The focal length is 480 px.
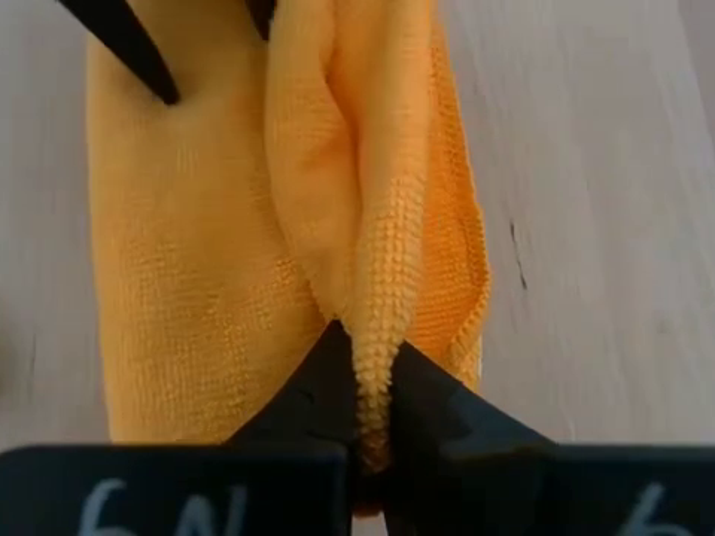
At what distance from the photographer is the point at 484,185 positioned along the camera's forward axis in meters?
0.15

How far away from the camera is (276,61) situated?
12.2cm

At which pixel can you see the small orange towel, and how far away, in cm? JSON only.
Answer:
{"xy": [373, 304], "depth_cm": 9.1}

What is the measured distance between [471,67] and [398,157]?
0.239ft

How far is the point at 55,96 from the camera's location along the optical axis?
13.4 cm

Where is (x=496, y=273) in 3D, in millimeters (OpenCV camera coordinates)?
(40, 1, 146)

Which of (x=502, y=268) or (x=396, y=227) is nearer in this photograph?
(x=396, y=227)

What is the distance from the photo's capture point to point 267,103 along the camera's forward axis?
0.12 metres

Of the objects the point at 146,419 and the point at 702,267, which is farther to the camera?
the point at 702,267

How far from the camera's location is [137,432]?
0.11m

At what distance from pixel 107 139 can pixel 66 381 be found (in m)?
0.07

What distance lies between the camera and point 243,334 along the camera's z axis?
0.373 feet

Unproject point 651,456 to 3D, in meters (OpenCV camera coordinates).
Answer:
(0.021, 0.014, 0.037)

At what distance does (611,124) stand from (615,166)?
0.01 m

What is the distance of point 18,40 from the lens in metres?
0.14

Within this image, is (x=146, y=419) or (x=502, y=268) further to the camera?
(x=502, y=268)

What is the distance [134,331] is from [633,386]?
0.14 metres

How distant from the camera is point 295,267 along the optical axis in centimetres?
11.9
